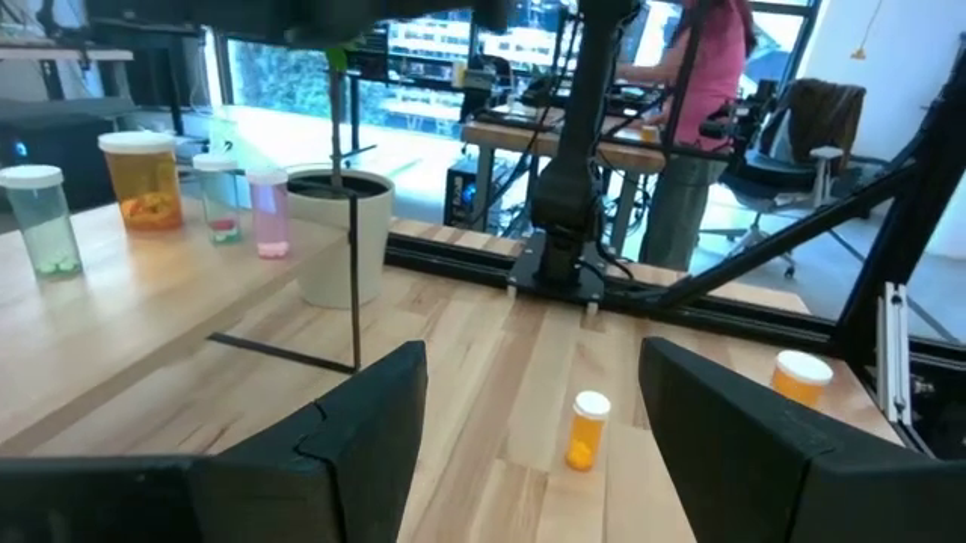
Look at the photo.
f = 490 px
Given the white cap located at (118, 142) and the small bottle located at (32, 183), the object closer to the gripper's fingertips is the small bottle.
compared to the plant pot located at (317, 204), the white cap located at (118, 142) is more to the left in this shot.
the plant pot located at (317, 204) is the destination; in depth from the camera, the white cap located at (118, 142) goes farther
